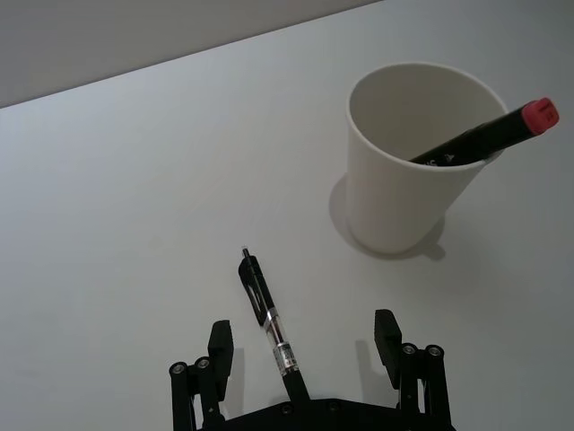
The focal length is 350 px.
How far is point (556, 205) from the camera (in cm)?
29.5
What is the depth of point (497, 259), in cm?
26.7
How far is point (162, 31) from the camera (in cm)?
38.9
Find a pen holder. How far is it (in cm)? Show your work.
Pixel: (407, 108)
Opposite edges: (425, 233), (427, 63)
Apparent size = √((427 - 425)² + (233 - 63)²) = 170 px
Actual size ≈ 10.6 cm
Distance from the camera = focal length × actual size / apparent size = 350 × 10.6 / 170 = 21.8 cm
